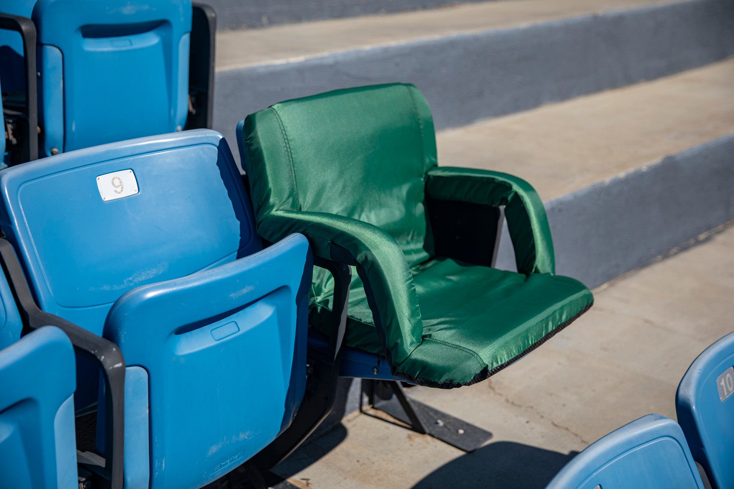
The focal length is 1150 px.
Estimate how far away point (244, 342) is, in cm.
192.0
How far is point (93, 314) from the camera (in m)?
2.061
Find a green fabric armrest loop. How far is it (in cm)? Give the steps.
Pixel: (367, 262)
Opposite edges: (276, 211), (422, 331)
Size in pixels = √((422 − 276)² + (331 − 211)²) = 189 px
Physical size ≈ 34.0 cm
Depth = focal length × physical size / size in pixels = 1150 × 34.0 / 189 = 206.9 cm
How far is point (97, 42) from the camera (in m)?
2.497
